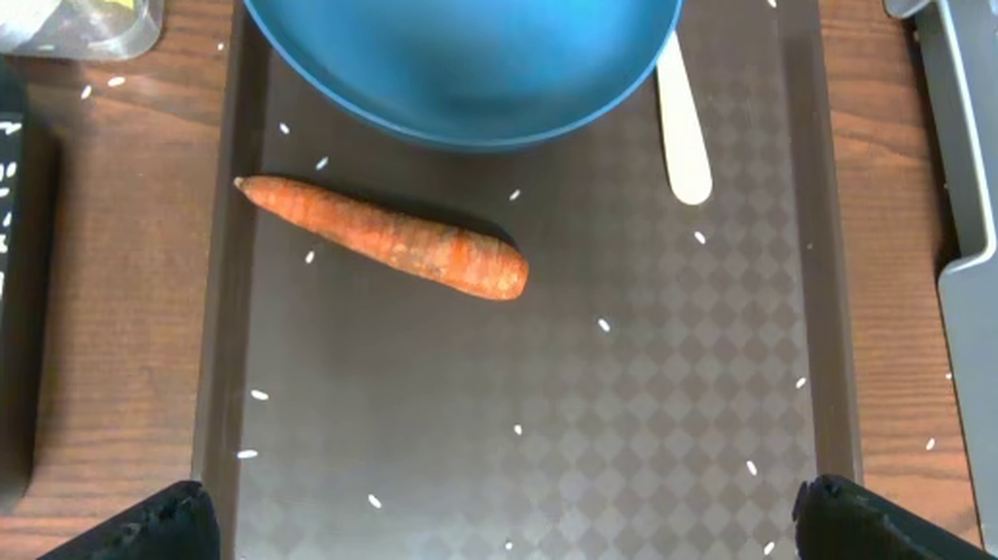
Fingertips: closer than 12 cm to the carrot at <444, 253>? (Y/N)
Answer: N
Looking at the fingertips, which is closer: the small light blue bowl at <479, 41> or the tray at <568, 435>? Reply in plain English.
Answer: Relative to the fingertips, the closer of the small light blue bowl and the tray at <568, 435> is the tray.
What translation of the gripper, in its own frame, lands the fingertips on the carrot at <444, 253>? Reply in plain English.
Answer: The hand-frame displacement from the fingertips to the carrot at <444, 253> is 2.4 cm left, 3.1 cm down and 17.6 cm forward.
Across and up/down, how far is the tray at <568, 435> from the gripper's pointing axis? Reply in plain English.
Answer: To line the gripper up with the tray at <568, 435> in its own frame, it should move 3.1 cm right and 11.5 cm down.
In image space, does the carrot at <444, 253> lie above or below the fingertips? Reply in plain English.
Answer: In the shot, the carrot at <444, 253> is above the fingertips.
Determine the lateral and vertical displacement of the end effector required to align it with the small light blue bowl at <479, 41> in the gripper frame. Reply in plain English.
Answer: To line the gripper up with the small light blue bowl at <479, 41> in its own frame, it should move 1.1 cm left and 4.6 cm up.
